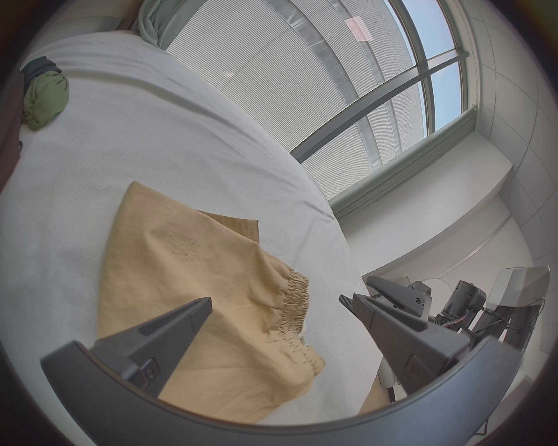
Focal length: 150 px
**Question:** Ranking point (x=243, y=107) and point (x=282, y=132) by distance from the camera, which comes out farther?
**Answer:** Point (x=282, y=132).

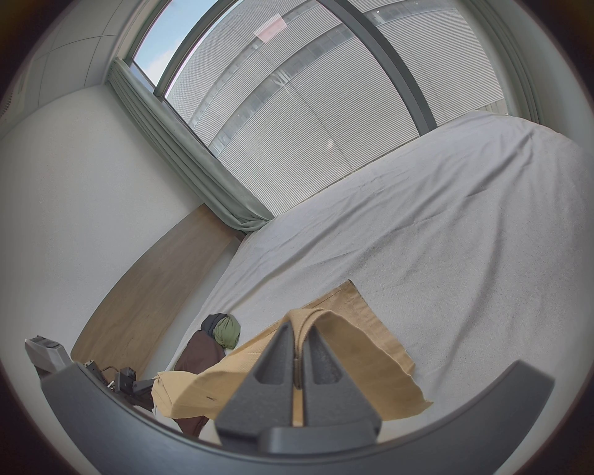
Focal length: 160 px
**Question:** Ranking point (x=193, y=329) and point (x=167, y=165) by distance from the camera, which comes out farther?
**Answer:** Point (x=167, y=165).

